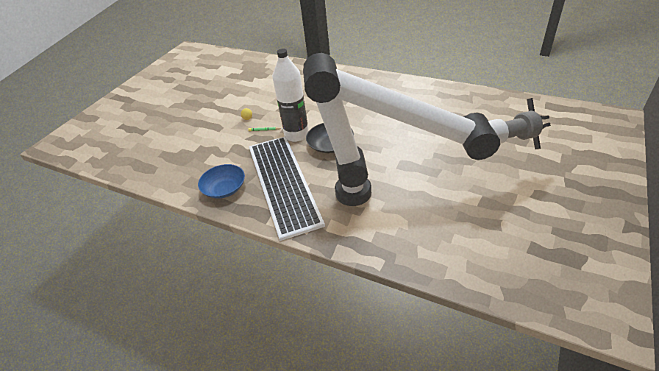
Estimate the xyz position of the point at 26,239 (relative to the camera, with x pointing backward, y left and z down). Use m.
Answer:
(-2.416, 1.707, 0.305)

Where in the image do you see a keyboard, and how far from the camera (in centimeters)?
(285, 189), 128.4 centimeters

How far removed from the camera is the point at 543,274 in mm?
1013

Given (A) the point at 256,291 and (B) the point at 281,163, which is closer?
(B) the point at 281,163

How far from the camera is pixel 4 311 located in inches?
81.94

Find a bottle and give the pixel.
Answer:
(290, 98)

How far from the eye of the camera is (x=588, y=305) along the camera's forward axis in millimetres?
946

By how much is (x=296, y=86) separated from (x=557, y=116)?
881 millimetres

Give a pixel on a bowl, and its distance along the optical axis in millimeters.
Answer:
(221,181), 1352 millimeters

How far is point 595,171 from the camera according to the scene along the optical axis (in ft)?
4.070

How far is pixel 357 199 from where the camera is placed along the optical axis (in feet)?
3.951

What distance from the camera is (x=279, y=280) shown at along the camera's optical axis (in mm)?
2061

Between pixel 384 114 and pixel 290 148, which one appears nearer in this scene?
pixel 384 114

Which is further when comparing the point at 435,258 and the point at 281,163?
the point at 281,163

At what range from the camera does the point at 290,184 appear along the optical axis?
1.294 metres

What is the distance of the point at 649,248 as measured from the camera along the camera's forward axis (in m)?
1.037

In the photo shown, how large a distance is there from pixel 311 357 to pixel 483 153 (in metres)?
1.167

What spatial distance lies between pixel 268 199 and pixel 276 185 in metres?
0.061

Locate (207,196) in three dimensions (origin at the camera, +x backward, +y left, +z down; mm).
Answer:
(-1269, 361, 32)

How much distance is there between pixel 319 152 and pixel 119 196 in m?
1.757
